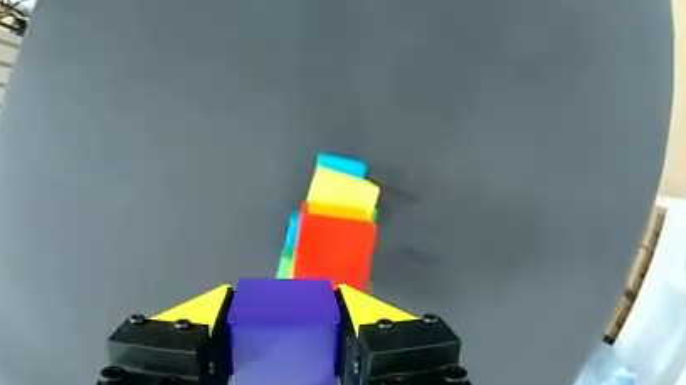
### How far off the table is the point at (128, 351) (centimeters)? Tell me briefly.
Its height is 19.2 cm.

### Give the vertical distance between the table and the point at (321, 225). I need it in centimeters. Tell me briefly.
Its height is 11.8 cm.

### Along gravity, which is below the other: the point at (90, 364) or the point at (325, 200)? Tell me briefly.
The point at (90, 364) is lower.

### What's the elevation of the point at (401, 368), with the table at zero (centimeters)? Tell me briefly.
Its height is 18.8 cm.

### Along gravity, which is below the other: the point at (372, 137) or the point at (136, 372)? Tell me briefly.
The point at (372, 137) is lower.

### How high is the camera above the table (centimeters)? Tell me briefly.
It's 25.1 cm up.

